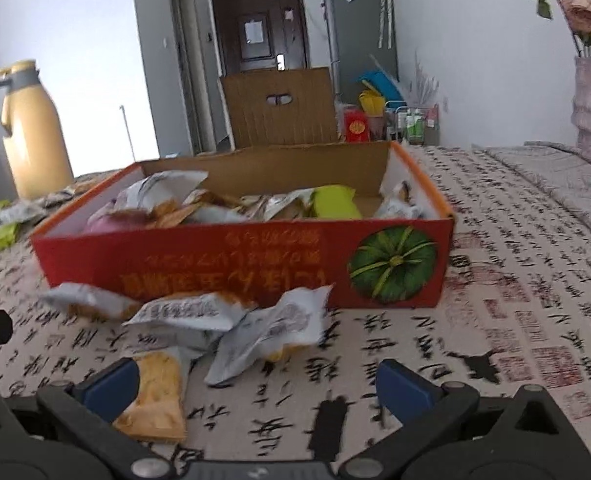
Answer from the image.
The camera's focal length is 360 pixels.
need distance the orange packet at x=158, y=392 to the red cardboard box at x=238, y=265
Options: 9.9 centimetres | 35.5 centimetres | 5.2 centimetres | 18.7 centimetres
9.9 centimetres
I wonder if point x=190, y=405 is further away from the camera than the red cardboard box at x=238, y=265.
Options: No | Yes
No
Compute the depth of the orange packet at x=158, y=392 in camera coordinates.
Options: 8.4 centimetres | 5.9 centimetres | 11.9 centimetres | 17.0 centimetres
17.0 centimetres
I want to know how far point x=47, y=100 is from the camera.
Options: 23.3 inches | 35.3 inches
23.3 inches
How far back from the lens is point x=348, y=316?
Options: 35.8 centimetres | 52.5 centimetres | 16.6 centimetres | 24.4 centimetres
24.4 centimetres
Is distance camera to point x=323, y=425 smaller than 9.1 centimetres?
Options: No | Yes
No
